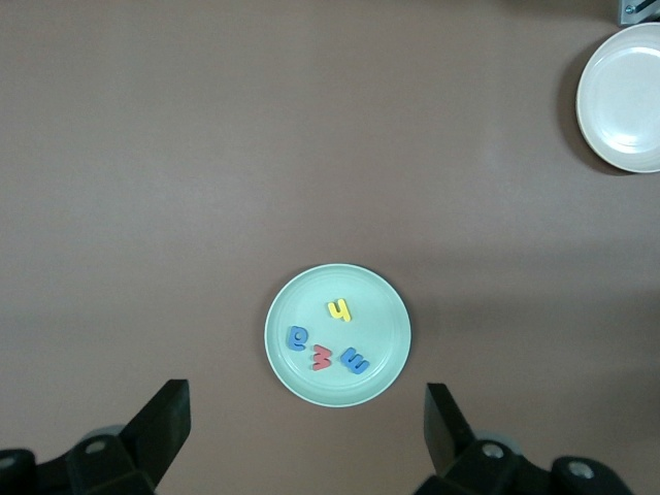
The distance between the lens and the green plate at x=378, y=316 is 56.7 cm.
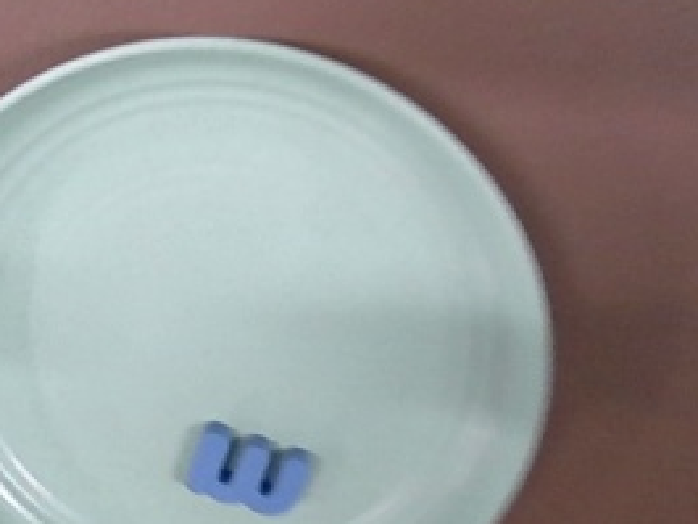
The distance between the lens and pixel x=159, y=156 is 30.1 cm.
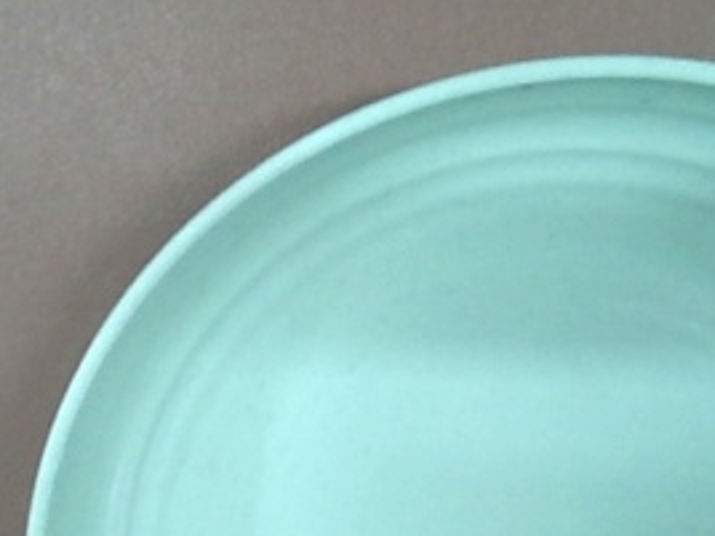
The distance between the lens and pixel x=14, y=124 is 19.9 cm.
